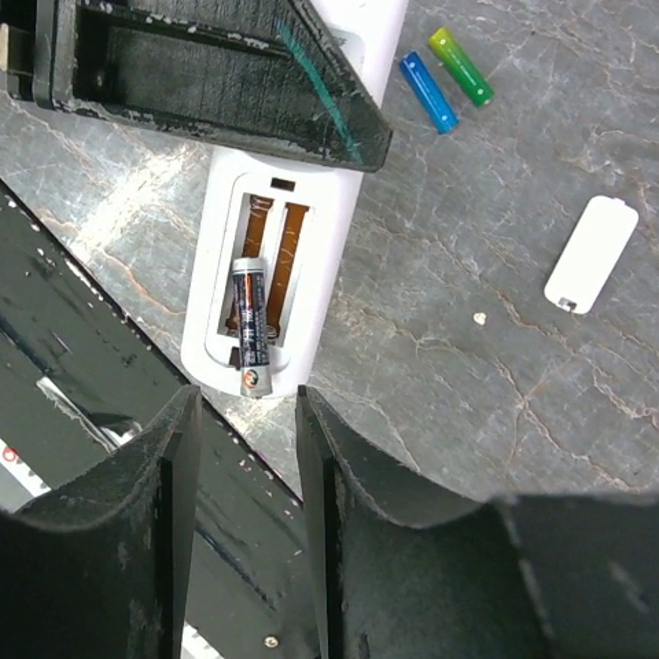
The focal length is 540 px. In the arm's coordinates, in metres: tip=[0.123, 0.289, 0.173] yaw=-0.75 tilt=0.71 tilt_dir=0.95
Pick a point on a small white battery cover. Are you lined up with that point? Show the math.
Small white battery cover: pixel (603, 232)
Spot straight below the gripper: (251, 381)
Offset right in the picture ≈ 0.171 m
Offset up in the picture ≈ 0.045 m
Picture right, in the arm's axes = (cos(yaw), sin(yaw)) = (cos(-0.75), sin(-0.75)) = (0.732, -0.682)
Picture up, in the arm's axes = (-sin(yaw), cos(yaw)) = (0.682, 0.732)
Move = offset right × picture right + offset up × picture up = 0.171 × (0.732, -0.682) + 0.045 × (0.682, 0.732) = (0.156, -0.084) m
Target = tip + move = (0.123, 0.289) + (0.156, -0.084) = (0.279, 0.205) m
Length of the move = √(0.156² + (-0.084)²) = 0.177 m
Lined up (within 0.02 m)? 0.177 ≥ 0.02, so no
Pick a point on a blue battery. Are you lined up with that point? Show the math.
Blue battery: pixel (416, 74)
Spot straight below the gripper: (251, 381)
Offset right in the picture ≈ 0.070 m
Offset up in the picture ≈ 0.124 m
Picture right, in the arm's axes = (cos(yaw), sin(yaw)) = (cos(-0.75), sin(-0.75)) = (0.732, -0.682)
Picture up, in the arm's axes = (-sin(yaw), cos(yaw)) = (0.682, 0.732)
Move = offset right × picture right + offset up × picture up = 0.070 × (0.732, -0.682) + 0.124 × (0.682, 0.732) = (0.136, 0.043) m
Target = tip + move = (0.123, 0.289) + (0.136, 0.043) = (0.259, 0.332) m
Length of the move = √(0.136² + 0.043²) = 0.143 m
Lined up (within 0.02 m)? 0.143 ≥ 0.02, so no
